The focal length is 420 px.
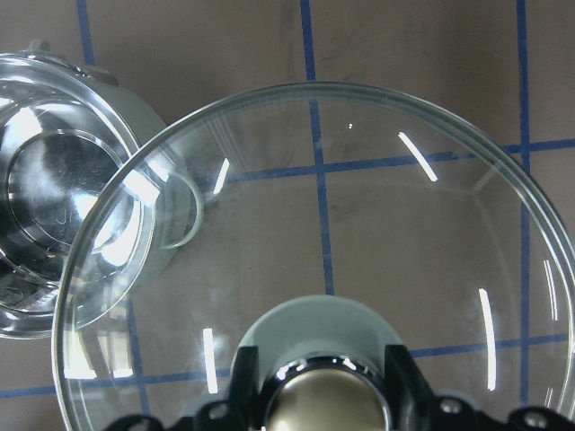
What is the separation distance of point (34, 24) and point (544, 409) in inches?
21.62

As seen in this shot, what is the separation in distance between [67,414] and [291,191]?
31.8cm

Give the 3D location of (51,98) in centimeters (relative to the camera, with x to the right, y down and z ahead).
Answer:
(-22.7, -10.8, 38.9)

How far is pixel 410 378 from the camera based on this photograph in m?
0.111

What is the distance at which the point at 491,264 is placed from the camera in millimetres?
482

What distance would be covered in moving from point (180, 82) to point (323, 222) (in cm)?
22.4

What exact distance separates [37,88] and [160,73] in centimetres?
13.1

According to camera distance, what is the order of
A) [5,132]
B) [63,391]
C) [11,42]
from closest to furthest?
[63,391] < [5,132] < [11,42]

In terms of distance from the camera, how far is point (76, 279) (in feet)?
0.666

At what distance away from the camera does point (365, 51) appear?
0.455m

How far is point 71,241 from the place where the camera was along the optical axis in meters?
0.442

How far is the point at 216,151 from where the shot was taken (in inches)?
9.15

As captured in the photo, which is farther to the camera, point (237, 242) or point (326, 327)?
point (237, 242)

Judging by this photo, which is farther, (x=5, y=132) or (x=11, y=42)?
(x=11, y=42)

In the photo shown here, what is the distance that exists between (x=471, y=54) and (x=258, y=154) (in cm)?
26.0

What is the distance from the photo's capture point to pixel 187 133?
21.2cm

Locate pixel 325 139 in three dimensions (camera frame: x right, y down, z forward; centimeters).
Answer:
(3.6, -8.1, 46.0)

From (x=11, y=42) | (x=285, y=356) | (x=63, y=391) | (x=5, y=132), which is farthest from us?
(x=11, y=42)

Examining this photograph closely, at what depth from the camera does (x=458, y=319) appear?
495 mm

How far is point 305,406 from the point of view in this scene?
11.8cm

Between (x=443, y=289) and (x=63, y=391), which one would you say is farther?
(x=443, y=289)

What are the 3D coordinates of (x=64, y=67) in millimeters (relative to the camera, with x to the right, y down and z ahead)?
(-185, -118, 335)

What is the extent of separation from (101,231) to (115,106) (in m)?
0.165
